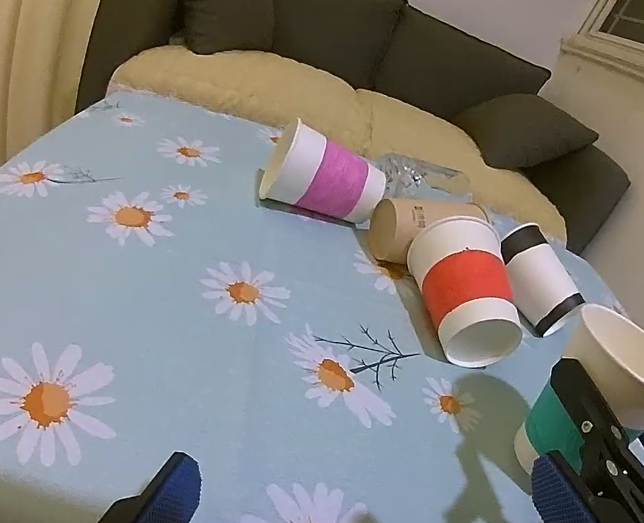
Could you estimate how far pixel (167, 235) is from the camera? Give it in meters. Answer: 0.27 meters.
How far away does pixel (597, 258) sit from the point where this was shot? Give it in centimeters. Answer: Somewhere near 93 centimeters.
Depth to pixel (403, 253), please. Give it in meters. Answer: Around 0.32 meters.
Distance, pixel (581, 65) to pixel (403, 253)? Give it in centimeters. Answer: Roughly 141 centimeters in a straight line.
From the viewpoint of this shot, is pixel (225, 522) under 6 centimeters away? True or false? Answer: False
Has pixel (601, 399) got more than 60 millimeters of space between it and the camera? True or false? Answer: True
